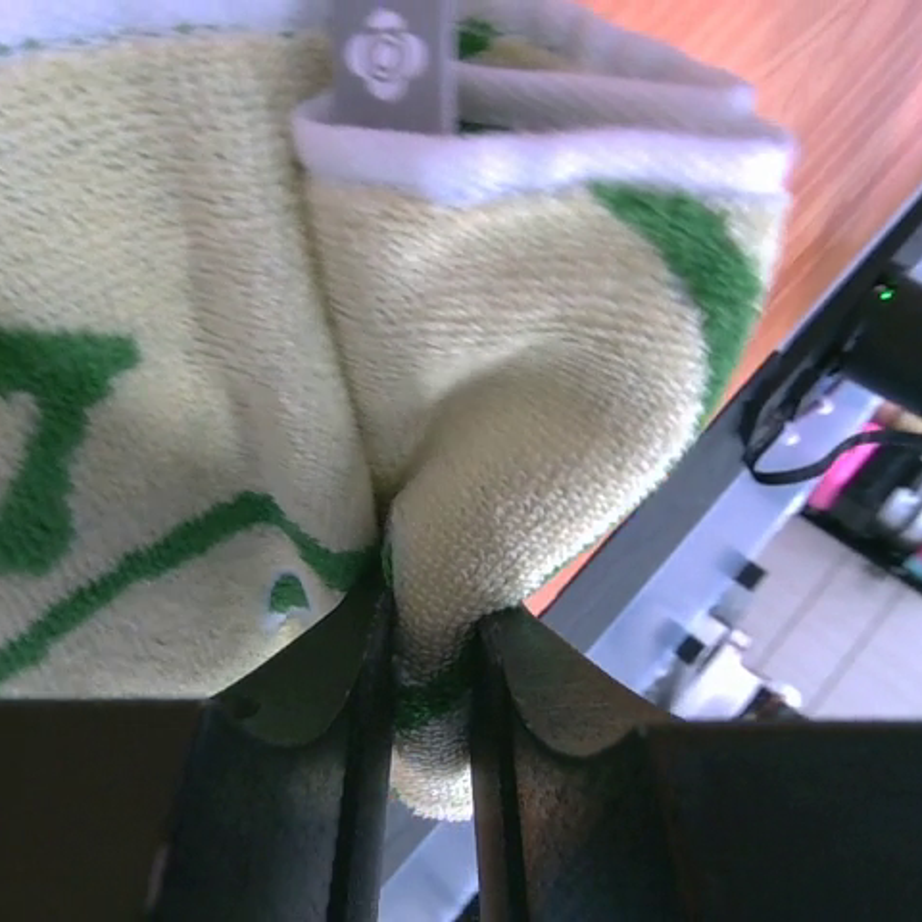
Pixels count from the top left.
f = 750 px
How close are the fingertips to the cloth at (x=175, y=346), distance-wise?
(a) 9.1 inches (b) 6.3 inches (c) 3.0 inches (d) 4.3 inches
c
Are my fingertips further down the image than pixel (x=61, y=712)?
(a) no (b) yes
a
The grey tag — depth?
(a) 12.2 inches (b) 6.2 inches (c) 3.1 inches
c
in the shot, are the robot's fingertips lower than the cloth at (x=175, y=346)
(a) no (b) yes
b
